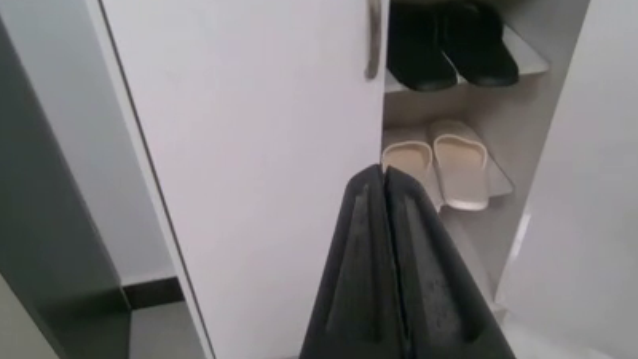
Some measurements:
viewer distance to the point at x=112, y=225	90.7cm
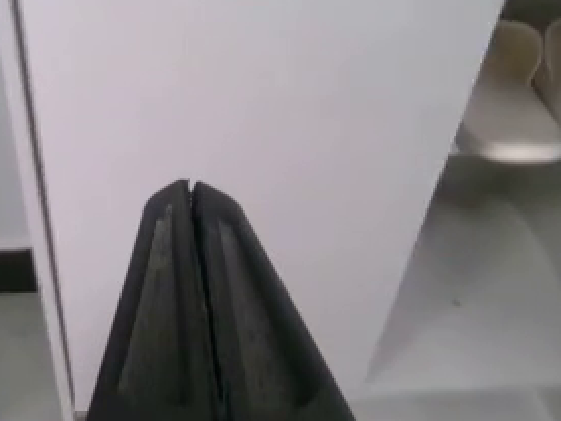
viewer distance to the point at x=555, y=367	62.8cm
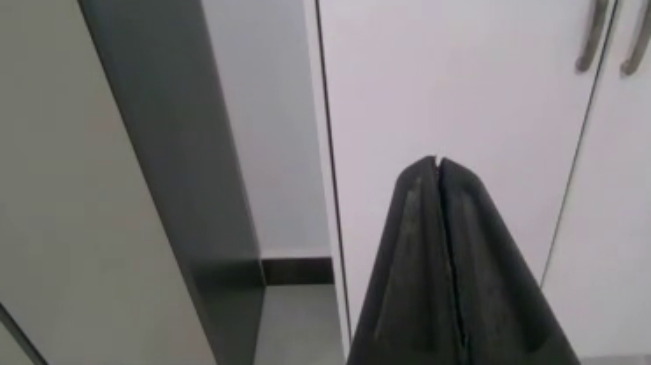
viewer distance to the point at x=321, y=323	100.5cm
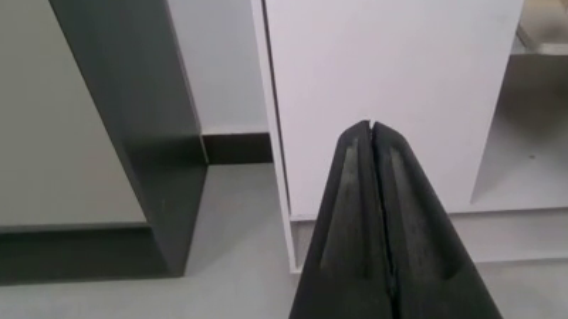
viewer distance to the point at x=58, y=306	71.0cm
